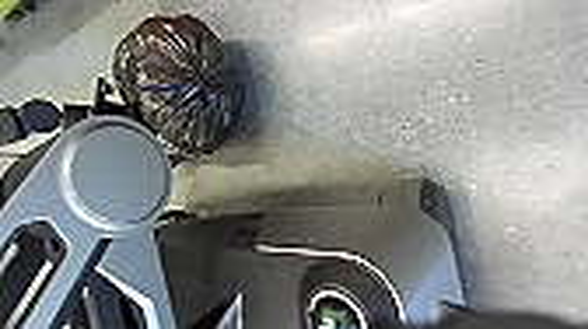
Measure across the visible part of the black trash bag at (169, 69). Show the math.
Real size ≈ 23.0 cm
Edges: (132, 32), (228, 128)
Size in pixels = √((228 - 132)² + (128 - 32)²) = 136 px
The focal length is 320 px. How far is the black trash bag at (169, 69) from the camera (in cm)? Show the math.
Distance from the camera = focal length × real size / size in pixels = 320 × 23.0 / 136 = 54.1 cm
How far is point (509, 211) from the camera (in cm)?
42.4
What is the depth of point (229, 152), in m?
0.700
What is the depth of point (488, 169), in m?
0.431
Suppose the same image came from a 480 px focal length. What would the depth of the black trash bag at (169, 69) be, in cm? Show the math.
Distance from the camera = focal length × real size / size in pixels = 480 × 23.0 / 136 = 81.2 cm
